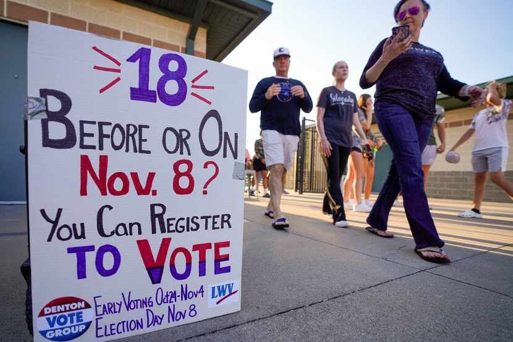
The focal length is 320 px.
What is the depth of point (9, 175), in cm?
365.2
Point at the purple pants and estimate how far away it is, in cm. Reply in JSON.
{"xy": [405, 173], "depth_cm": 218.8}
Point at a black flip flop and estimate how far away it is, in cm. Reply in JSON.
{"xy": [431, 258], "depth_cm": 200.7}
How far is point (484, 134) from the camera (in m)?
3.939
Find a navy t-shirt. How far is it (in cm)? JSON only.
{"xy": [413, 80], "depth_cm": 224.2}
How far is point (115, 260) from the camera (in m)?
1.203
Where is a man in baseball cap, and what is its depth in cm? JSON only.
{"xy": [280, 126], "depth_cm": 297.2}
